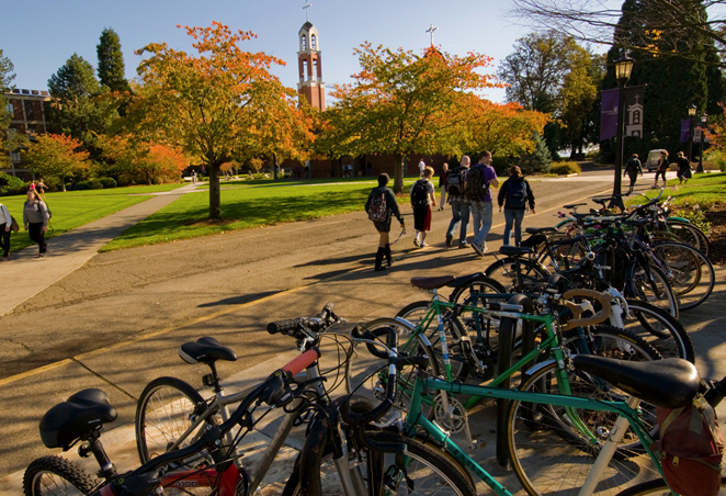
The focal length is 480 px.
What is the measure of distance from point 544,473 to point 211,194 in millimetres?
16115

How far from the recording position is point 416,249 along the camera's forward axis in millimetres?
11242

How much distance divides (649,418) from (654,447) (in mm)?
1106

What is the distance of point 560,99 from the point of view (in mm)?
58439

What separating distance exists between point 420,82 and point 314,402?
2152 cm

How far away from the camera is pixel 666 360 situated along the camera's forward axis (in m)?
1.83

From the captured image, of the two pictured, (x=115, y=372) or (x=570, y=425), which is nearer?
(x=570, y=425)

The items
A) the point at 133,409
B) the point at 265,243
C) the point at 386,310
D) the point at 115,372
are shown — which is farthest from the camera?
the point at 265,243

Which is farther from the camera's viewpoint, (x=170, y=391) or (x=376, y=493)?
(x=170, y=391)

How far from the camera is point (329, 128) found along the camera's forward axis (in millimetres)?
24996

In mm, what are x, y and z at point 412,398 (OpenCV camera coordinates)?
(233, 705, 2253)

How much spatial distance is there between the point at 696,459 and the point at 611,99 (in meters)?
13.5

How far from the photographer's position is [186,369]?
5206mm

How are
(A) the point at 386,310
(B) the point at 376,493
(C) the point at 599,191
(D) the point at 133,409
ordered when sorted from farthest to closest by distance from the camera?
(C) the point at 599,191 > (A) the point at 386,310 > (D) the point at 133,409 > (B) the point at 376,493

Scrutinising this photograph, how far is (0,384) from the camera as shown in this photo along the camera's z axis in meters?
5.09

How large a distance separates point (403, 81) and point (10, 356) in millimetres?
19493

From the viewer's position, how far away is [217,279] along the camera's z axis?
31.1ft

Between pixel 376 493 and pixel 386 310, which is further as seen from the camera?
pixel 386 310

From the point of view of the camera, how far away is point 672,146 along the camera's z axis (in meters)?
44.5

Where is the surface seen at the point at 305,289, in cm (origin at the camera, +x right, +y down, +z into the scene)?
(-99, 71, 830)

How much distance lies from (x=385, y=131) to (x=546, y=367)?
67.3ft

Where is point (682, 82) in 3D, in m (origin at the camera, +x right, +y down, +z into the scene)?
(29.05, -15.00, 43.98)

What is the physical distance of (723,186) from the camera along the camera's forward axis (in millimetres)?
21506
